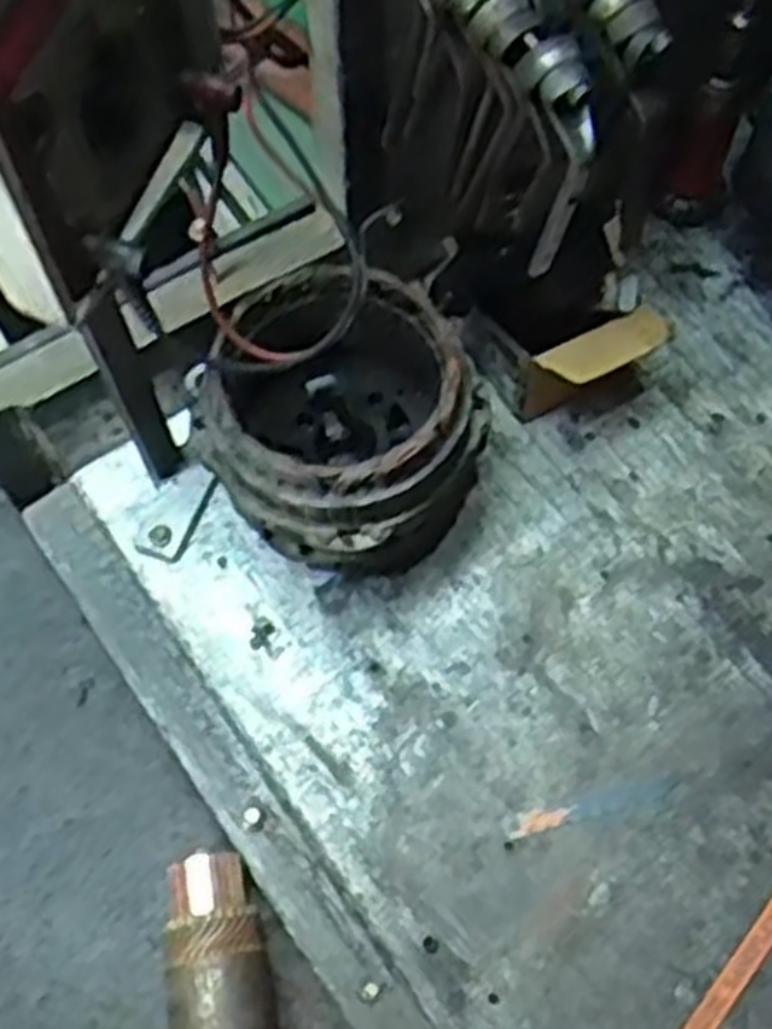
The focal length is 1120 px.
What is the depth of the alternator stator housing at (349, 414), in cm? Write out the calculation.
Opposite edges: (339, 263), (341, 574)
Real size ≈ 15.9 cm
Size in the image = √((341 − 339)² + (574 − 263)²) = 311 px
Depth = focal length × real size / size in the image = 1120 × 15.9 / 311 = 57.3 cm
